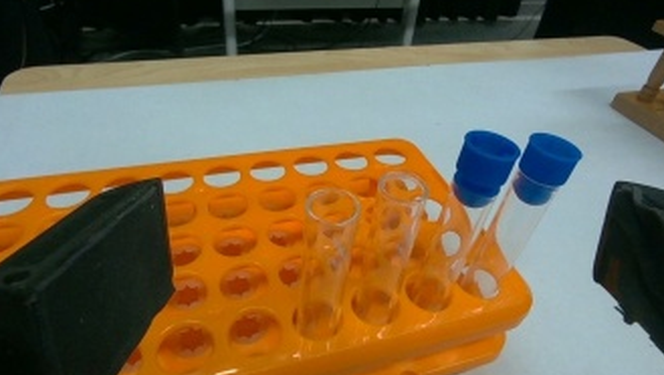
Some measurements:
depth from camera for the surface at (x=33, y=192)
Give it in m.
Approximately 0.197 meters.
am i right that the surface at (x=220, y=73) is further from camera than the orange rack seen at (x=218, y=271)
Yes.
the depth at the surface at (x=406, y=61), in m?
Approximately 0.512 meters.
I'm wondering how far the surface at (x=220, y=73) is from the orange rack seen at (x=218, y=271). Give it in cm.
Approximately 31.7 centimeters.
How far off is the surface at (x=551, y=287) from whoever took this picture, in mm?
Approximately 241 millimeters.
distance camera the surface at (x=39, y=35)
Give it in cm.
Approximately 123.5 centimeters.
